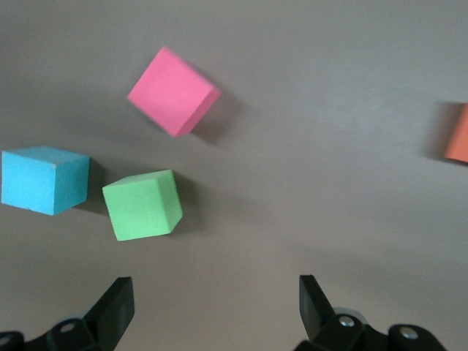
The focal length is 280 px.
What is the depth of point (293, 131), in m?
0.316
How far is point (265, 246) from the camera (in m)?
0.346
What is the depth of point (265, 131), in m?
0.319
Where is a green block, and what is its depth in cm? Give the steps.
Position in the image: (142, 205)
Opposite edges: (109, 215), (178, 197)
Apparent size = √((178 − 109)² + (215 − 197)²) = 71 px
Actual size ≈ 7.8 cm
Depth = focal length × actual size ÷ apparent size = 280 × 7.8 ÷ 71 = 30.8 cm
